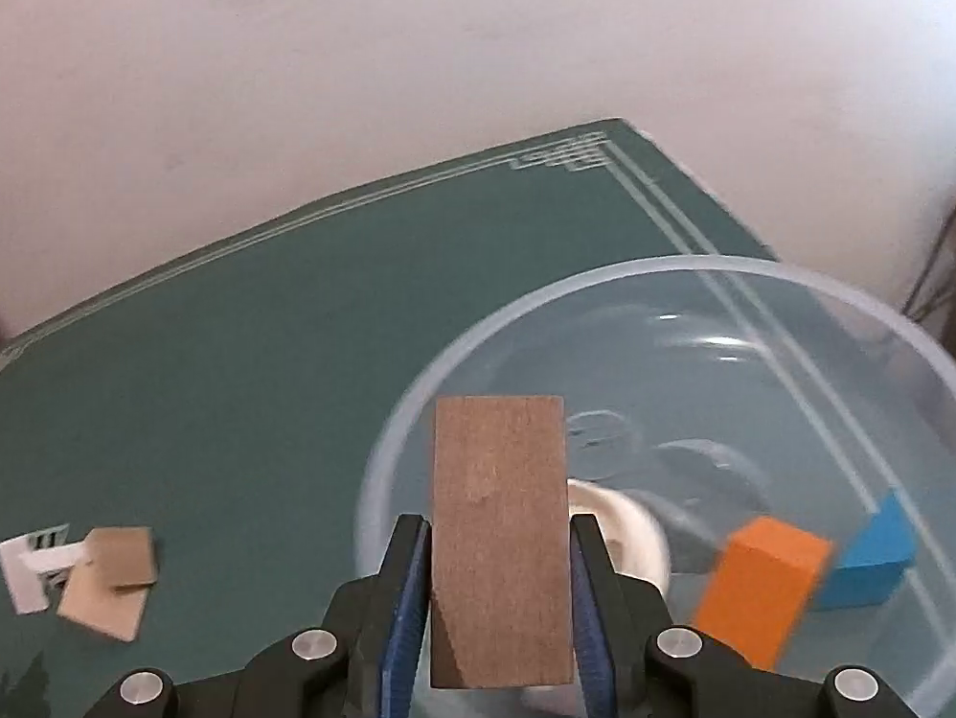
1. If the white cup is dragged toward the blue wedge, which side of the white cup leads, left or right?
Right
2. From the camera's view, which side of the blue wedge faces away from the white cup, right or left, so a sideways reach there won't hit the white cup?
Right
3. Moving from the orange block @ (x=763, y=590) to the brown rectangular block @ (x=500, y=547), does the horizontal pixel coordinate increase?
No
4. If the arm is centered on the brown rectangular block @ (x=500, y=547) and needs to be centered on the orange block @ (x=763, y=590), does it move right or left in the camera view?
Right
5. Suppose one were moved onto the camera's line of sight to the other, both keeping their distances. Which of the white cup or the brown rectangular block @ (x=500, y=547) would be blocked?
The white cup
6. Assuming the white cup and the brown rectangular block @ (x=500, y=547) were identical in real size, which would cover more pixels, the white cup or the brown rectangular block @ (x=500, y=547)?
The brown rectangular block
